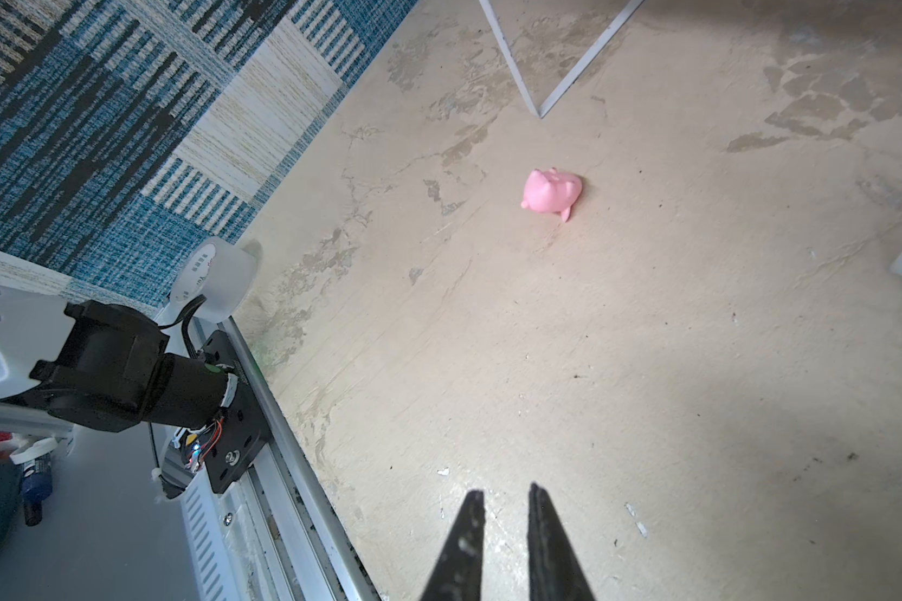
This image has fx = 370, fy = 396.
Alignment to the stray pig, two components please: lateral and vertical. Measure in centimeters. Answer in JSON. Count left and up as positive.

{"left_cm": -3.6, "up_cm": 3.6}

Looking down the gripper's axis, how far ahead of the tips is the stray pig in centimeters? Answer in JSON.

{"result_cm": 20.8}

